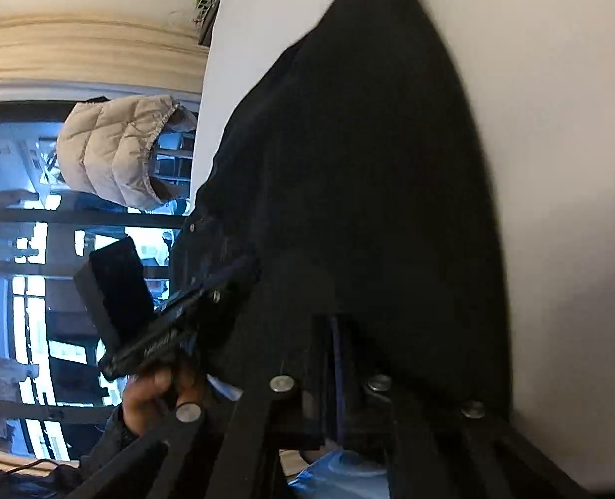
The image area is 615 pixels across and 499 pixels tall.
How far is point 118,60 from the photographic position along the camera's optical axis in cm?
119.7

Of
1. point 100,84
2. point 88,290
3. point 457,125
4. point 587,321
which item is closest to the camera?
point 587,321

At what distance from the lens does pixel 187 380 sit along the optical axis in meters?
0.238

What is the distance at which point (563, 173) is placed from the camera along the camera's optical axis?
2.74 inches

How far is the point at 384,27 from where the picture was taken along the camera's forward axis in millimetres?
119

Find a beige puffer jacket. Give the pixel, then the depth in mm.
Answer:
[119, 148], 1006 mm

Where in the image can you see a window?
(5, 209)

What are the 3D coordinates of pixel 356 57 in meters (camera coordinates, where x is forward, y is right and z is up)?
(0.131, 0.023, 0.097)

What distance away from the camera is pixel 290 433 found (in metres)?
0.065

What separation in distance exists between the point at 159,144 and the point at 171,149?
68 millimetres

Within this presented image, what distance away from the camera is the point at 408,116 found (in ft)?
0.374

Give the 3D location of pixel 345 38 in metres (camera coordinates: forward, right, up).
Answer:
(0.137, 0.019, 0.115)

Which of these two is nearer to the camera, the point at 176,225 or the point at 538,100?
the point at 538,100

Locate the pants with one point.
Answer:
(367,178)

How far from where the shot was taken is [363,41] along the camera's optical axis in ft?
0.419

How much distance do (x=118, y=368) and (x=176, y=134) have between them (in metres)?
1.338

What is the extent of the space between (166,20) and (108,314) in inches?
80.62

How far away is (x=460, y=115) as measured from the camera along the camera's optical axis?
0.334 feet

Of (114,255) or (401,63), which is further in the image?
(114,255)

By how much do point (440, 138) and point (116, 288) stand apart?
10.16 inches
